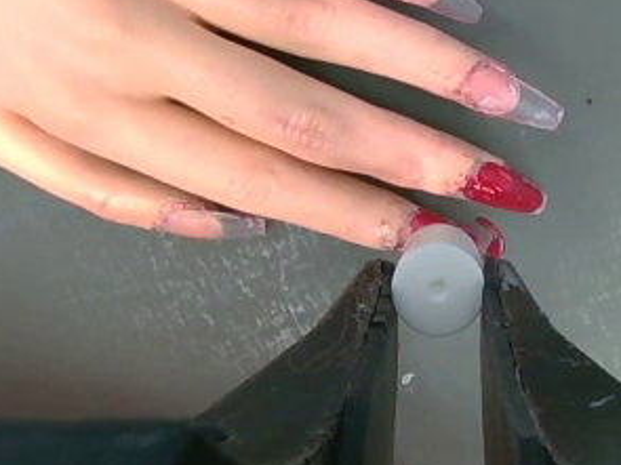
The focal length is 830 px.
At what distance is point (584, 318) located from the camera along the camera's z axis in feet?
0.66

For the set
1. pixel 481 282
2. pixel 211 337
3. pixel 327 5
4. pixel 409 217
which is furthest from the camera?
pixel 211 337

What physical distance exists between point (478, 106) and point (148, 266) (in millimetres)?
101

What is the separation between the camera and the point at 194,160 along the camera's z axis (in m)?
0.18

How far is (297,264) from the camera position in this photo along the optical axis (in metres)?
0.22

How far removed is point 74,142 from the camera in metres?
0.19

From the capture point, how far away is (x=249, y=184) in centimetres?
18.6

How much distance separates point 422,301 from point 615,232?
91mm

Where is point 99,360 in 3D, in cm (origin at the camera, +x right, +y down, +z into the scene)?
(-5.7, 3.5, 23.8)

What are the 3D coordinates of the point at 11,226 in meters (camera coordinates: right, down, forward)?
(-0.079, -0.002, 0.234)

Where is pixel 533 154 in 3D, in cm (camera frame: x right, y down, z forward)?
(5.4, -1.9, 19.3)

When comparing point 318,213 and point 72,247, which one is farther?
point 72,247

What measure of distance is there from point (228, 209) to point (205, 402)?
0.06 m

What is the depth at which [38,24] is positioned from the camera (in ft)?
0.57

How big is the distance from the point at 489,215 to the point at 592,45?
0.05 m

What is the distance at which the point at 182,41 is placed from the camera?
6.83 inches

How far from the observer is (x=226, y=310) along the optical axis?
225mm

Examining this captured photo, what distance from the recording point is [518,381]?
0.09 meters

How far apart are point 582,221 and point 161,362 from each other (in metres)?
0.12

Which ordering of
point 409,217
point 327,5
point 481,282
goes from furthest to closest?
point 409,217 → point 327,5 → point 481,282

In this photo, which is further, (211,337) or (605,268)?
(211,337)

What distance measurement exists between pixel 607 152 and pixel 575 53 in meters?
0.03

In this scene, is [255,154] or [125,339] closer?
[255,154]
